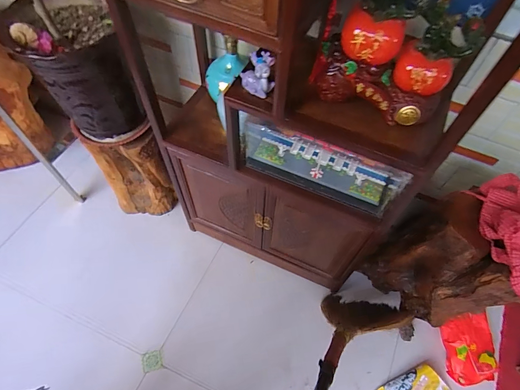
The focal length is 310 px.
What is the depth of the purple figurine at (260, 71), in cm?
60.7
